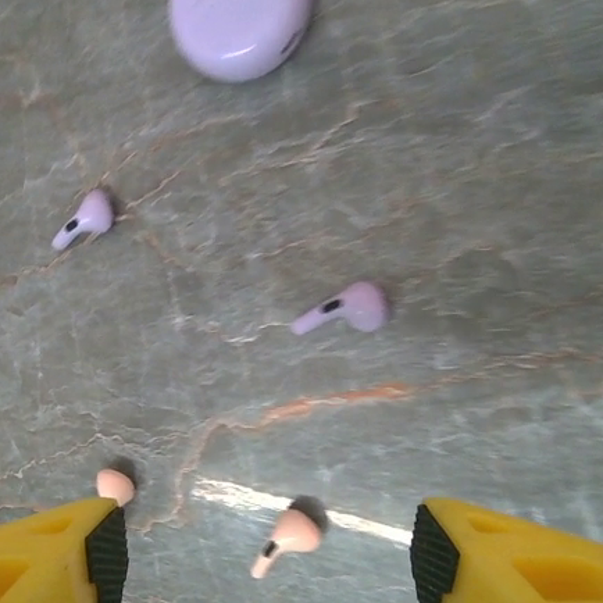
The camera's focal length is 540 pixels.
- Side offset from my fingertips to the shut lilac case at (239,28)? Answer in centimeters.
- Left: 0.9 cm.
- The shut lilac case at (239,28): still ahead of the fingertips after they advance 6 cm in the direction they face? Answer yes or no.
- Yes.
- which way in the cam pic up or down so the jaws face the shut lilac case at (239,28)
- Up.
